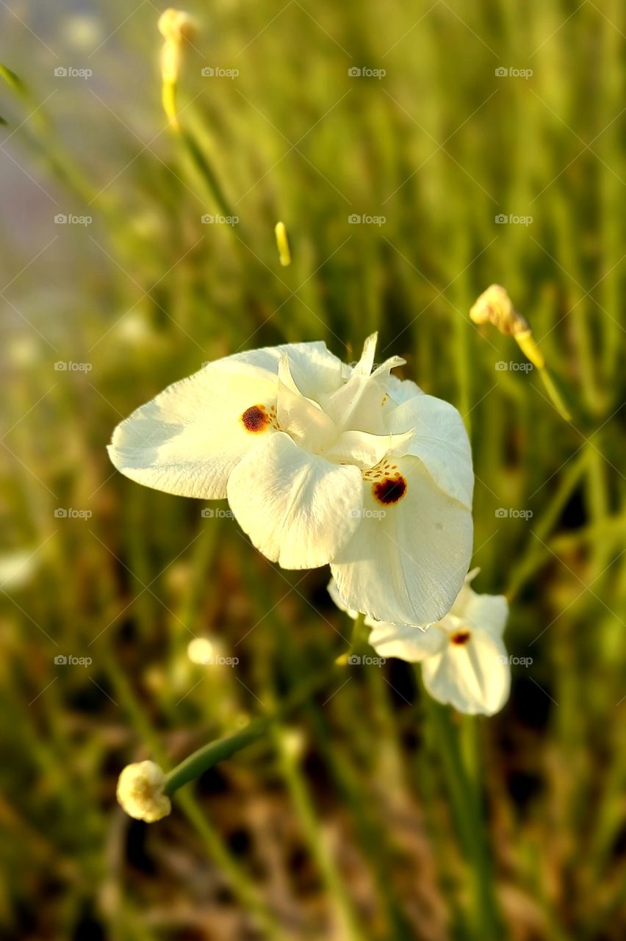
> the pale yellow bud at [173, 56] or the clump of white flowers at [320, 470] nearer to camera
the clump of white flowers
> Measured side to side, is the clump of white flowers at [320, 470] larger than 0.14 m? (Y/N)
N
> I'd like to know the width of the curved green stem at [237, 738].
0.003 m
